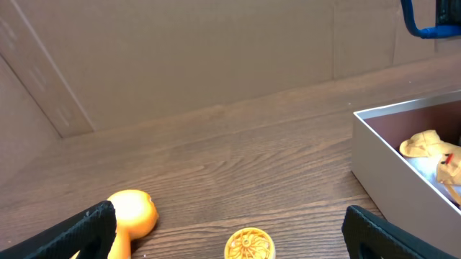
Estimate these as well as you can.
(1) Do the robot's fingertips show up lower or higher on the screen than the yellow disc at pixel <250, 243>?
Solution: higher
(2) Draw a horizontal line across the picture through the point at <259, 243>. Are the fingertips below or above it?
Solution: above
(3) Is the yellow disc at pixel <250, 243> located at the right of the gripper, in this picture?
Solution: yes
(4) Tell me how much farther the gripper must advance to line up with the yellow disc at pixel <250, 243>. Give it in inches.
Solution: 3.6 in
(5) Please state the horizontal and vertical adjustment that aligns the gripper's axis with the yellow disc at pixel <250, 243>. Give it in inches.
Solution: right by 0.8 in, down by 5.3 in
